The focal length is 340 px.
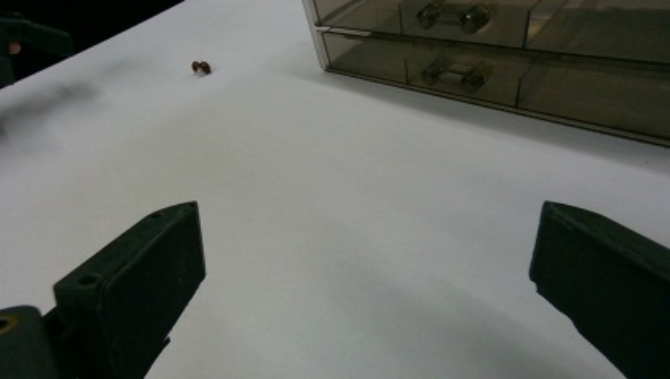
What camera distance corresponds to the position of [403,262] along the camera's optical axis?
14.5cm

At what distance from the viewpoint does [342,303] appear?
0.455 ft

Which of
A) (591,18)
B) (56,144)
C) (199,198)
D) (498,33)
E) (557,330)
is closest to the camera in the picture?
(557,330)

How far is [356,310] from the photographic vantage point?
0.14 meters

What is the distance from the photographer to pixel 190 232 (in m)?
0.08

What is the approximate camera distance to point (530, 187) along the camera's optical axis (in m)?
0.15

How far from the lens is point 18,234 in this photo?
22.7 cm

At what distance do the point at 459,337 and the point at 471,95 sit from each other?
14.0 centimetres

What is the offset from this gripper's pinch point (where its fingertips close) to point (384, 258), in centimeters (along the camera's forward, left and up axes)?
(3.6, -1.3, -2.3)

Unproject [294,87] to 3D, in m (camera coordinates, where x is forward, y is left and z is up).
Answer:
(0.274, 0.032, 0.081)

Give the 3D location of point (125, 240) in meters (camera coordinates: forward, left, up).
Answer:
(0.069, 0.042, -0.011)

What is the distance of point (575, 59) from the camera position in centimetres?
15.4

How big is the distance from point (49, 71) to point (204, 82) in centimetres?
33.7

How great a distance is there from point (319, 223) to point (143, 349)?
0.11m

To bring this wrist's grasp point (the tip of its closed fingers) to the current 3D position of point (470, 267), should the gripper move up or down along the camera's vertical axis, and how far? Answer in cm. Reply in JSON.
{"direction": "down", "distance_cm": 2.5}

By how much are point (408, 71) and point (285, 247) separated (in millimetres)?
139

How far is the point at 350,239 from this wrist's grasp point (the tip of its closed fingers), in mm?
50

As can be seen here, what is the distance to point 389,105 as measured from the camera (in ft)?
0.74

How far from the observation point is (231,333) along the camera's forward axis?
0.14 metres

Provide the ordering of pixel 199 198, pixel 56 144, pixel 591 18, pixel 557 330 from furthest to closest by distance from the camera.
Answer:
pixel 56 144 → pixel 199 198 → pixel 591 18 → pixel 557 330

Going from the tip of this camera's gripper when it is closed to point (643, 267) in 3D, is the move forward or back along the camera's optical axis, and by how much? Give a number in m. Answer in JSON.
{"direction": "back", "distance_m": 0.051}

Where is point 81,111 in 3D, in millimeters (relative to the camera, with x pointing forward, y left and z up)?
(354, 263, 81)

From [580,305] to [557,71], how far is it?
13.1cm

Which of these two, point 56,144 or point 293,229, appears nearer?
point 293,229

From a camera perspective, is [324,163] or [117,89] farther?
[117,89]

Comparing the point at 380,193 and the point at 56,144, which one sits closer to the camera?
the point at 380,193

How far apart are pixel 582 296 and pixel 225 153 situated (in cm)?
21.0
